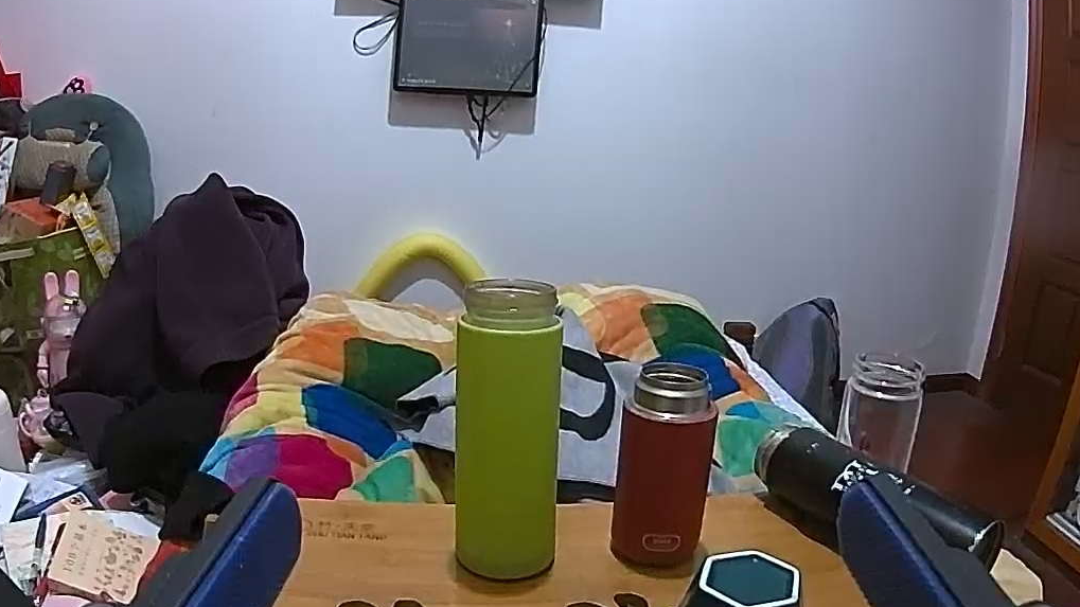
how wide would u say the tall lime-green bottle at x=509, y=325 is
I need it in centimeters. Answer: 5.9
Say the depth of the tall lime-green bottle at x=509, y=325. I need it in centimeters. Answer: 35.4
